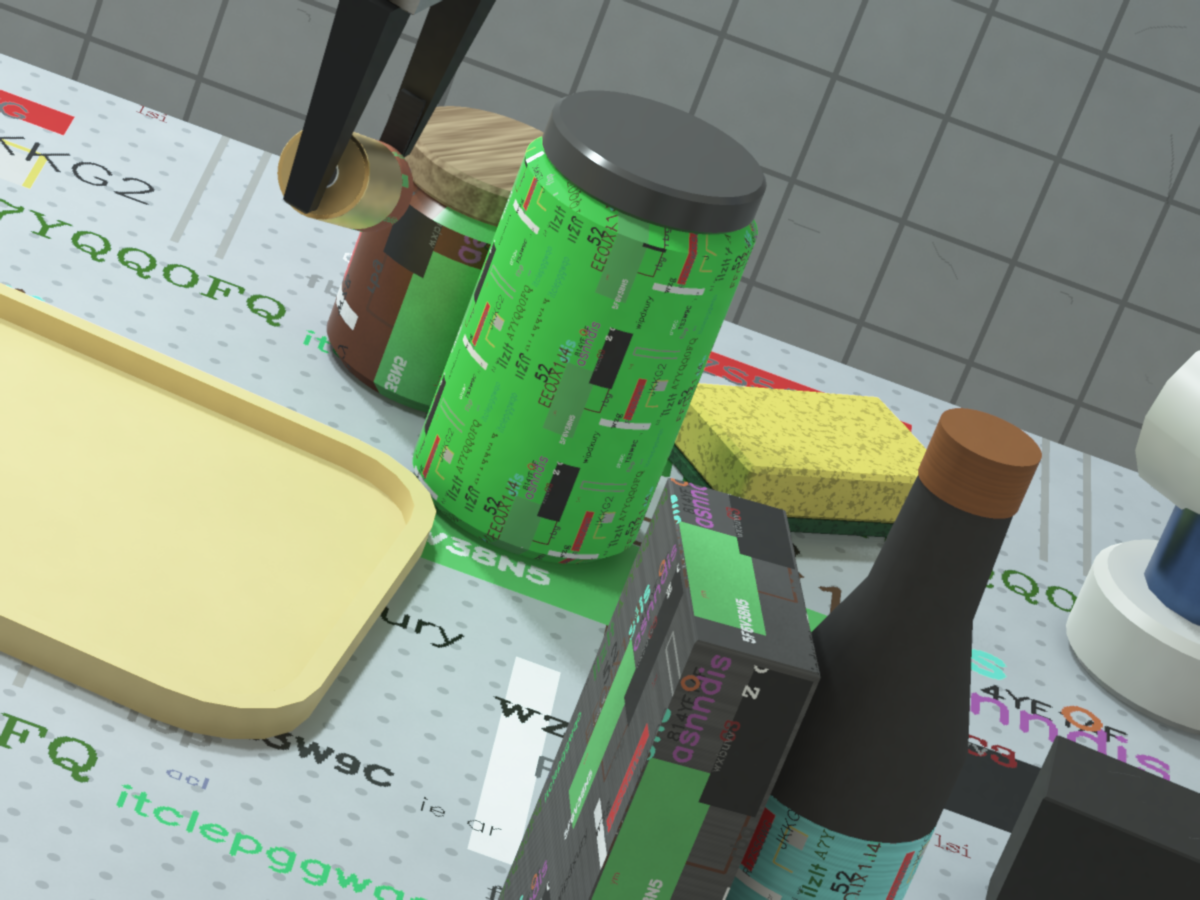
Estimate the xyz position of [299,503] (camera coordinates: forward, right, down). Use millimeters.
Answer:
(1558, -105, 19)

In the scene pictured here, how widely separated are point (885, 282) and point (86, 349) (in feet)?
1.65

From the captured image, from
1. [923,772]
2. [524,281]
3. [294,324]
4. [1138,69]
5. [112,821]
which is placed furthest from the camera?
[1138,69]

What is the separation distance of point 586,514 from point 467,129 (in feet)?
0.56

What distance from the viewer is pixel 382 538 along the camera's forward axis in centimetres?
155.7

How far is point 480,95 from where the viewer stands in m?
1.97

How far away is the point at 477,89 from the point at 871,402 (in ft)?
1.03

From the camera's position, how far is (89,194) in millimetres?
1728

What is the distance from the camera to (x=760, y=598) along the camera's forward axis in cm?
123.7

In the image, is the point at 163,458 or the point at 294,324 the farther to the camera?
the point at 294,324

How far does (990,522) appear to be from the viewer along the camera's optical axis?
122.5 centimetres

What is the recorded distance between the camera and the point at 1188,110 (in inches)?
76.58

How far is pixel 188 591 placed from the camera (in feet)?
4.85

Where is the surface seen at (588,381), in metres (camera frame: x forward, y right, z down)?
(1.552, -0.004, -0.024)

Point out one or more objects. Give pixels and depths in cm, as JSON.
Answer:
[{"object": "bottle", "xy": [893, 683], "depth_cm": 123.8}, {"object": "battery", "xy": [359, 185], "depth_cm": 120.9}]

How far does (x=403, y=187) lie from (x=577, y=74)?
72.7 cm

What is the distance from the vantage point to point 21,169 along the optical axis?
5.666ft

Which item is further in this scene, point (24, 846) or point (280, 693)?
point (280, 693)
